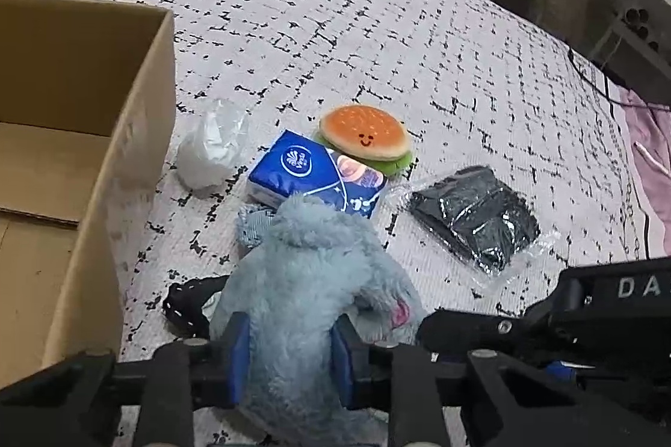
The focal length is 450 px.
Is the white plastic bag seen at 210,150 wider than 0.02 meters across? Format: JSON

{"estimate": true}

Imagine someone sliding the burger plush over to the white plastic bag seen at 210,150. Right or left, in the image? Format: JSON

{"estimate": "left"}

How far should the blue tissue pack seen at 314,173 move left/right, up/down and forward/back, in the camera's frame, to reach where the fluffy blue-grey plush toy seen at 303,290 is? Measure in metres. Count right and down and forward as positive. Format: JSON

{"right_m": -0.01, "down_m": 0.05, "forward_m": -0.11}

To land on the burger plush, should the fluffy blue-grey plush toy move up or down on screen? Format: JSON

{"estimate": "up"}

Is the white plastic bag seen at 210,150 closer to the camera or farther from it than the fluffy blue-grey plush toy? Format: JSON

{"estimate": "farther"}

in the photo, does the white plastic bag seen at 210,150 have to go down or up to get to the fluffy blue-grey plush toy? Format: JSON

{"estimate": "down"}

